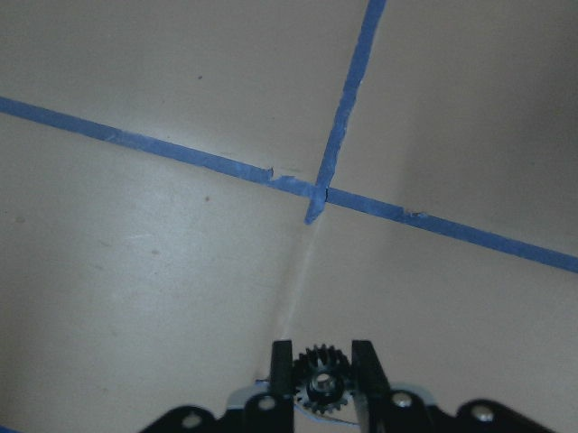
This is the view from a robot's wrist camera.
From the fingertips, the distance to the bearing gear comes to 1.9 cm.
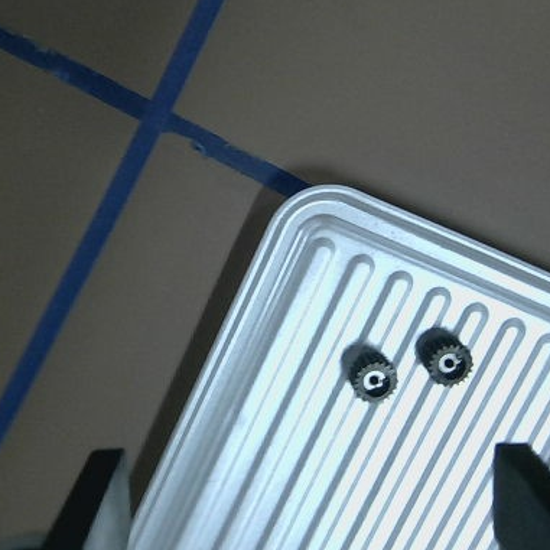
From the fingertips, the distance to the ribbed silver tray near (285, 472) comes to 17.1 cm.
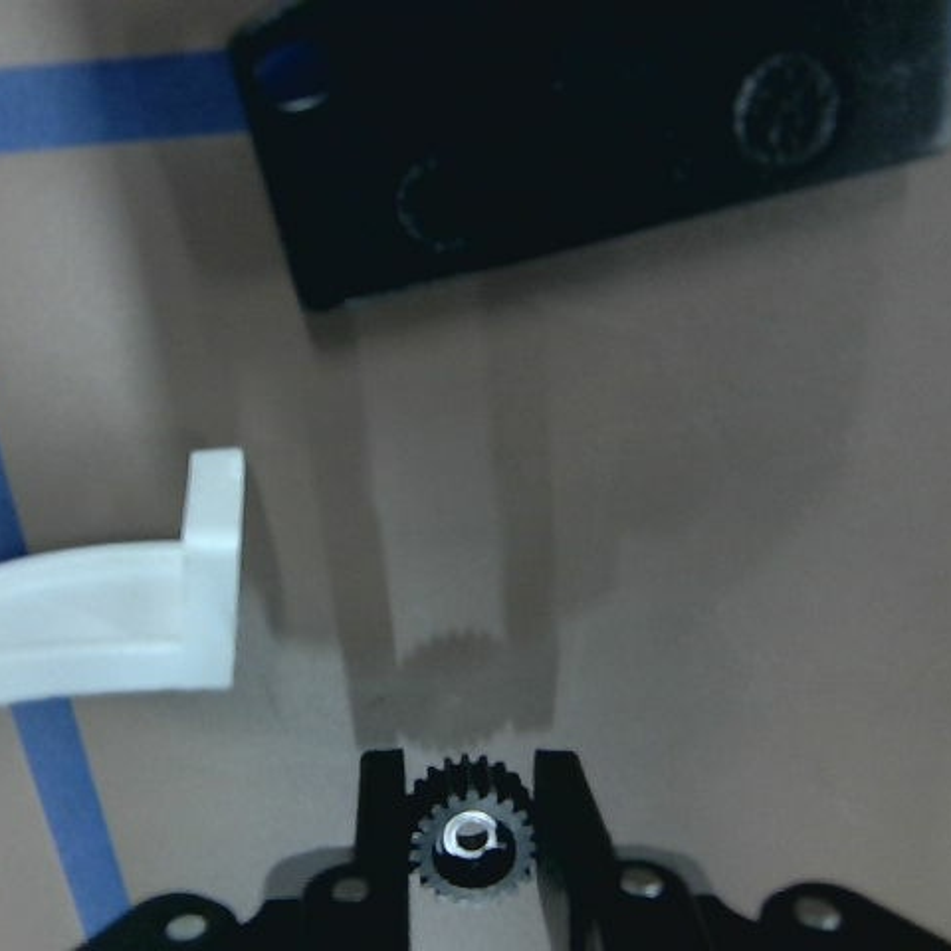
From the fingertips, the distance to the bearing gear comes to 0.8 cm.
